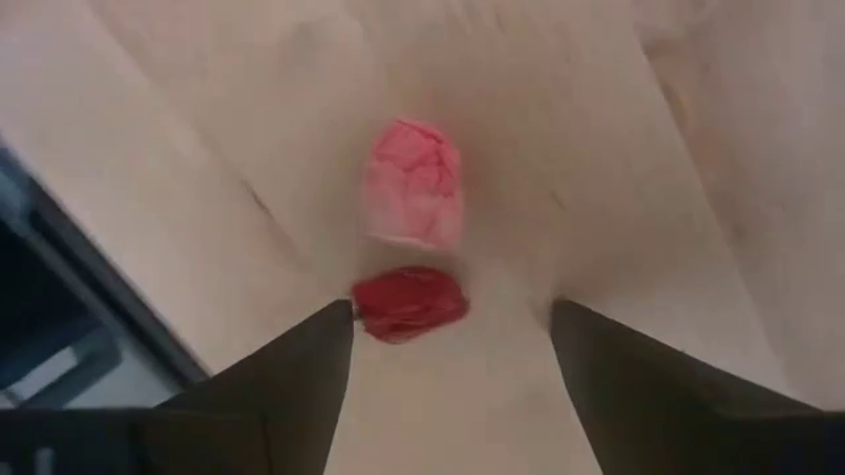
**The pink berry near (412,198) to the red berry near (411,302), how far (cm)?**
2.9 cm.

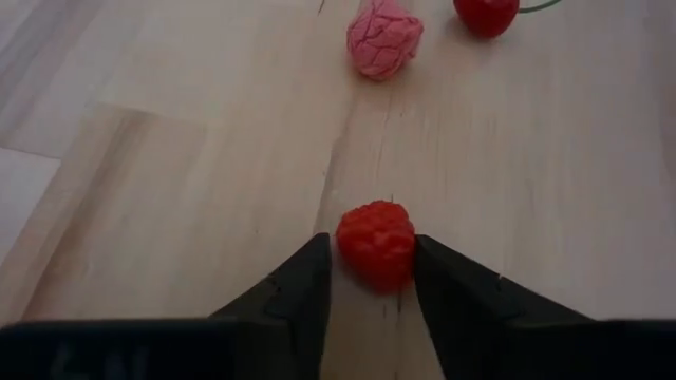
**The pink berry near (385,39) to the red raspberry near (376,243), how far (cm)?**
7.5 cm.

